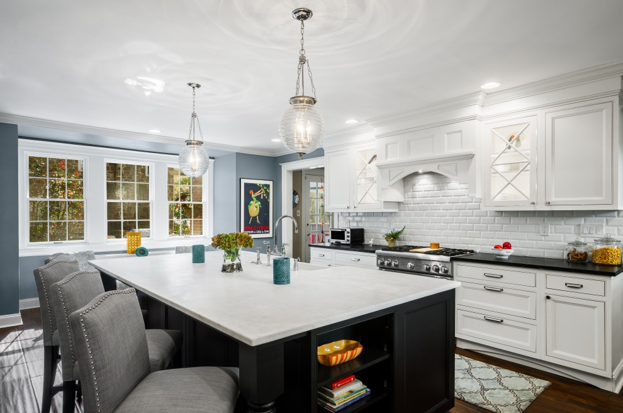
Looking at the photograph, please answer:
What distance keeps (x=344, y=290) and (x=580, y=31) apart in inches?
91.5

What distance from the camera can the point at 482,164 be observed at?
12.2 feet

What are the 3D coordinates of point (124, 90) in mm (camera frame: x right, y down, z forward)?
(-1825, -1136, 3525)

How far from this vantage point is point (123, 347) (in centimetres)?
138

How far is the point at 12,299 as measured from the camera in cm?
451

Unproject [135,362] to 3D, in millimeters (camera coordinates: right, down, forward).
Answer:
(-706, 626, 1447)

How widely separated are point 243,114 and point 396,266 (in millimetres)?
2568

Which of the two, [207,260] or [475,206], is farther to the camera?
[475,206]

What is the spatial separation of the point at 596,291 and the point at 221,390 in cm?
289

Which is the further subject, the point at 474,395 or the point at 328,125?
the point at 328,125

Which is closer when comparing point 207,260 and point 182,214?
point 207,260

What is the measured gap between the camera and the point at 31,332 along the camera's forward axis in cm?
420

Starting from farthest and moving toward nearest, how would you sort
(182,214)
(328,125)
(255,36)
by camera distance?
(182,214), (328,125), (255,36)

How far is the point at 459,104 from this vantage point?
3795mm

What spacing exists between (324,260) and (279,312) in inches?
143

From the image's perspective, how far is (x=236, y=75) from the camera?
3.19 metres

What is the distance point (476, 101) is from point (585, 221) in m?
1.52

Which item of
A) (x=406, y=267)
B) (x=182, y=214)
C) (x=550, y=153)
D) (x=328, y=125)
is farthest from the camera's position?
(x=182, y=214)

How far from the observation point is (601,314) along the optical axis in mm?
2752

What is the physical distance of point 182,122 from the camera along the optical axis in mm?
4805

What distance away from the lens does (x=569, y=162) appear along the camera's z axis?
3176mm

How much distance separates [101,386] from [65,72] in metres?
2.89

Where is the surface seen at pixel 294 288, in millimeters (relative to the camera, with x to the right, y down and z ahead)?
(-100, 477, 2092)
